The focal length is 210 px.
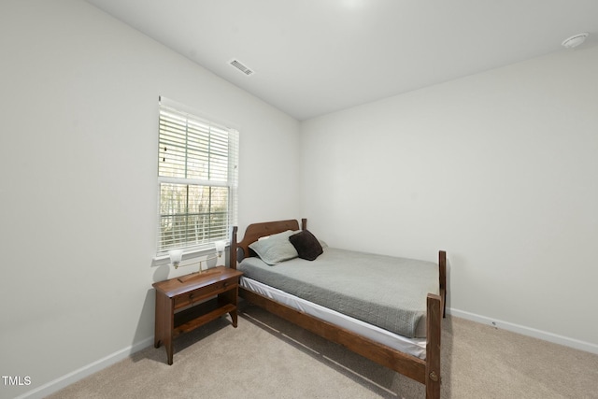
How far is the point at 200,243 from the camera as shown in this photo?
236 centimetres

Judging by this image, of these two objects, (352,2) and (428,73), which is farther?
(428,73)

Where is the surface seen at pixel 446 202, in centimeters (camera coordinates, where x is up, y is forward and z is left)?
(-3, 254, -180)

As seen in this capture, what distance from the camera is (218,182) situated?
2508mm

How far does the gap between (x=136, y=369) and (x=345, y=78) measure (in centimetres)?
346

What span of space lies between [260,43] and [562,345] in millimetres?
4035

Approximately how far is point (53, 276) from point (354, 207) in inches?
124

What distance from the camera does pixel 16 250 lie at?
131cm

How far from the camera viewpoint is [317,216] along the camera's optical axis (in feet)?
11.9

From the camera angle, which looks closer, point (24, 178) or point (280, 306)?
point (24, 178)

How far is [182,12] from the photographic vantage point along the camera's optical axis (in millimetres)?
1657

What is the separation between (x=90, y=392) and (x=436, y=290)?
271cm

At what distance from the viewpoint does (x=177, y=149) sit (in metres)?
2.13

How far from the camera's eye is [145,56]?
1890mm

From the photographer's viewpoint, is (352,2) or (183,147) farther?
(183,147)

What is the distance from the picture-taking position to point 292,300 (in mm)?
1957

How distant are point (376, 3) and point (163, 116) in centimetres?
207

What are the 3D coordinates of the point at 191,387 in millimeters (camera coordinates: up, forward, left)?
(-1343, 1485, 772)

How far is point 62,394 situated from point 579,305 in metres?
4.26

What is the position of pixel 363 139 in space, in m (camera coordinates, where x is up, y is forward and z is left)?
(0.91, 3.16, -0.97)

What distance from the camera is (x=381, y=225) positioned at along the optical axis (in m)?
2.99
